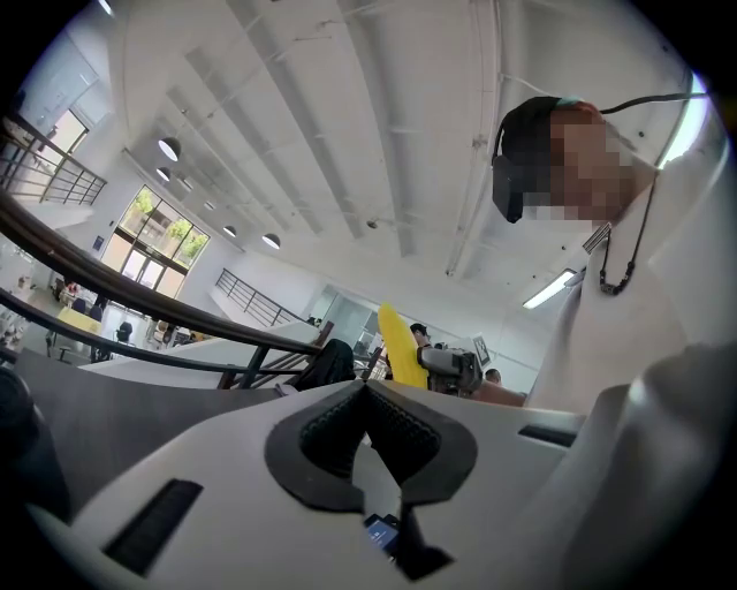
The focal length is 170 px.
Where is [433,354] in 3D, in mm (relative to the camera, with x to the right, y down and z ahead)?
(94, 84, 232)

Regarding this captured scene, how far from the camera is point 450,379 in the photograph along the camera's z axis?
0.853ft

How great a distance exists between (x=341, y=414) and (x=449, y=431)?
5.4 centimetres

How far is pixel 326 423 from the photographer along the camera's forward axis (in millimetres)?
70

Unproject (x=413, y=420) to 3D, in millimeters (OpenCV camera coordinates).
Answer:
(21, 57, 68)

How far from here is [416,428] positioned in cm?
6.6

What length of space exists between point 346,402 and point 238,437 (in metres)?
0.054

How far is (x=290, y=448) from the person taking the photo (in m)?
0.046

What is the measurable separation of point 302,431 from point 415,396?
6.0 centimetres

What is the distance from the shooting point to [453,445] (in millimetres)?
48

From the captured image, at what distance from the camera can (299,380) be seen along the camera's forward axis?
1.101 m

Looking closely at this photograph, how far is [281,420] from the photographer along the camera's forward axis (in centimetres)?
6.0

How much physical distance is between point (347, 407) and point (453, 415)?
5.5 centimetres

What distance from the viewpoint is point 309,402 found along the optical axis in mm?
77

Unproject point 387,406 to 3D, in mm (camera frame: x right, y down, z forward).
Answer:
(11, 61, 86)

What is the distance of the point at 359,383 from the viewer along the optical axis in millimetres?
102
